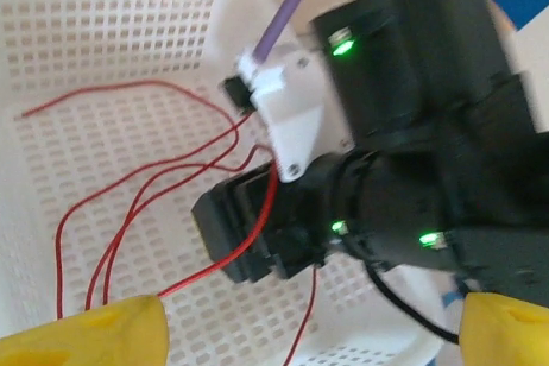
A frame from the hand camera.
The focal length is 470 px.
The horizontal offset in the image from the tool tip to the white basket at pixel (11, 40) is 8.5 in left.
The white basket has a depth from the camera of 13.1 in.
